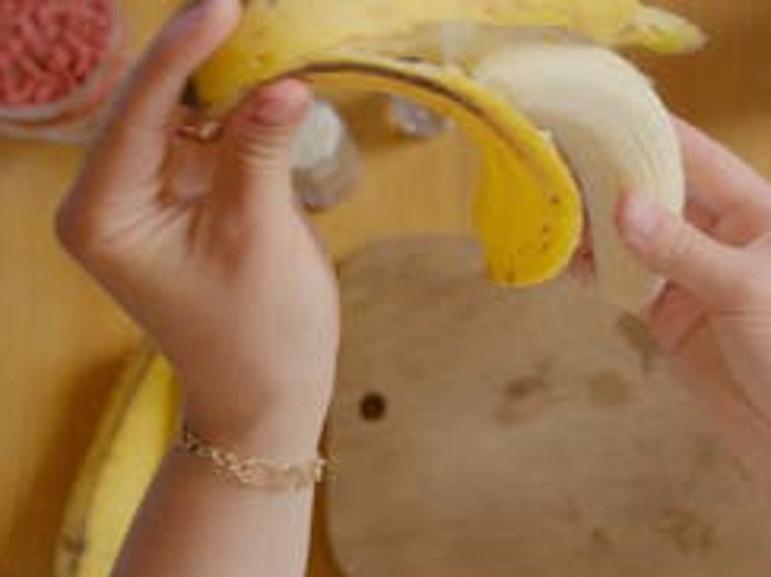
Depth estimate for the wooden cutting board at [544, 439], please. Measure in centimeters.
About 86.1 centimeters.
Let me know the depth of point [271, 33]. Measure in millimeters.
About 567 millimeters.
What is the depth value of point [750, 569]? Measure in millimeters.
About 859 millimeters.
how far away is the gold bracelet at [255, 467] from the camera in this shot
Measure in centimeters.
About 67.7 centimeters.
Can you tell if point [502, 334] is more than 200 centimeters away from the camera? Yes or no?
No.
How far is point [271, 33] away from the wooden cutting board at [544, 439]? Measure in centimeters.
About 34.4 centimeters.
